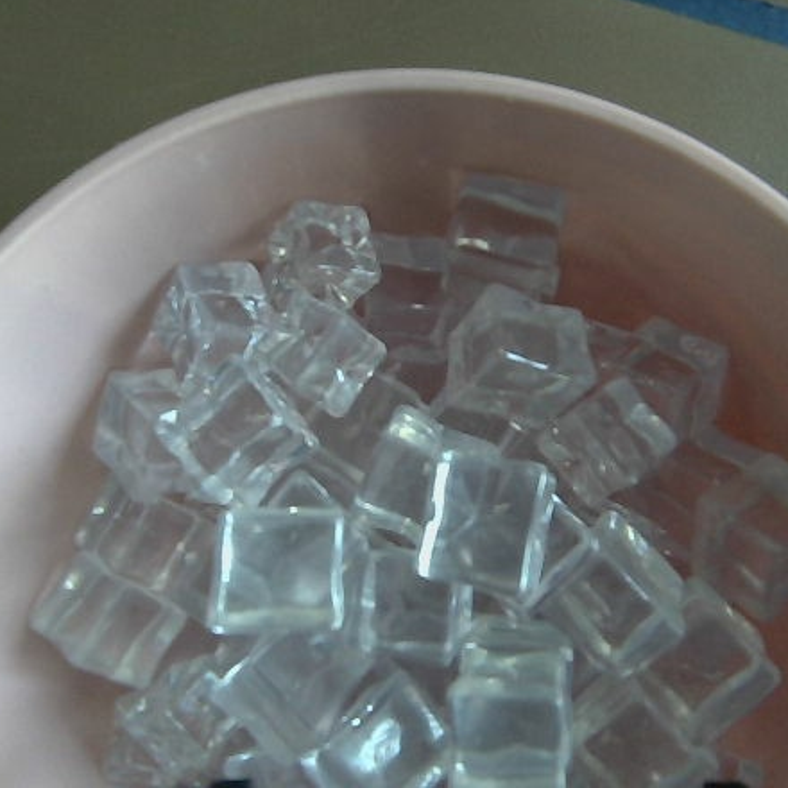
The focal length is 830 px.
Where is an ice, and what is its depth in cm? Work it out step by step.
Position in the image: (280, 556)
Endpoints: (215, 571), (342, 571)
Size in the image = 342 − 215 = 127 px
Physical size ≈ 2.5 cm
Distance = focal length × physical size ÷ size in the image = 830 × 2.5 ÷ 127 = 16.3 cm
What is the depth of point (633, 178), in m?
0.15
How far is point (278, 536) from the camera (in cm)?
16.3
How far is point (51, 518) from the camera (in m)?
0.19
